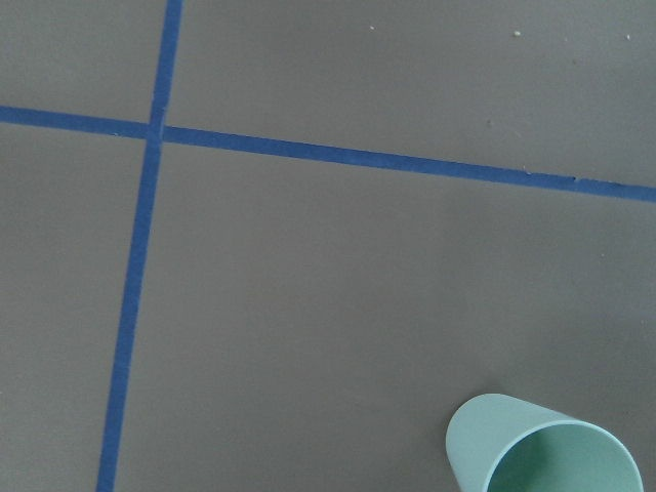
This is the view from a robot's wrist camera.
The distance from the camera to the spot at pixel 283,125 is 300 millimetres.
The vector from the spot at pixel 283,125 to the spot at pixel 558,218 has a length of 188 millimetres.
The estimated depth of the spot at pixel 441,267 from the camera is 304 millimetres.
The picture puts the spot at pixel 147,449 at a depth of 287 millimetres.
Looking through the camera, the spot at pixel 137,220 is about 291 millimetres away.
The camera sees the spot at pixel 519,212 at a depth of 308 millimetres.
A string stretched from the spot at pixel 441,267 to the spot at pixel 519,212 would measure 62 millimetres.
